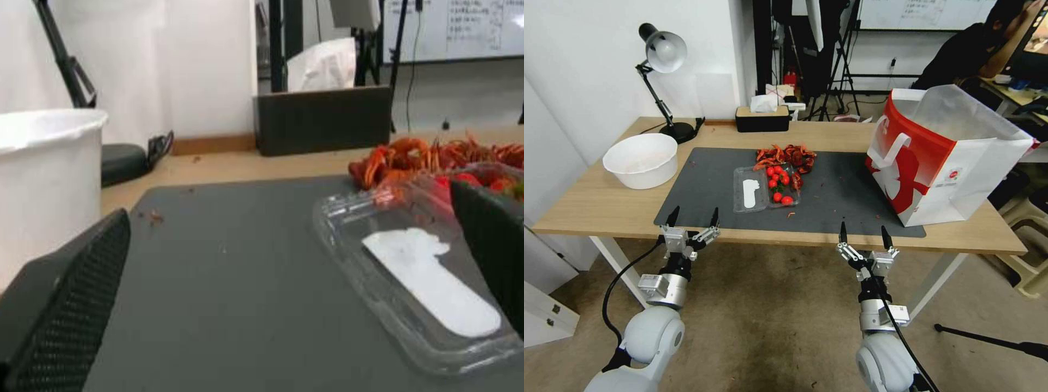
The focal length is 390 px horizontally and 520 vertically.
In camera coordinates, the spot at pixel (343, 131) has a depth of 652mm.
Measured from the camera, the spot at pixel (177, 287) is 310mm away.
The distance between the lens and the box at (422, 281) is 278mm.
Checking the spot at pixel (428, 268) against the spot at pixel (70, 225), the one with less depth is the spot at pixel (428, 268).
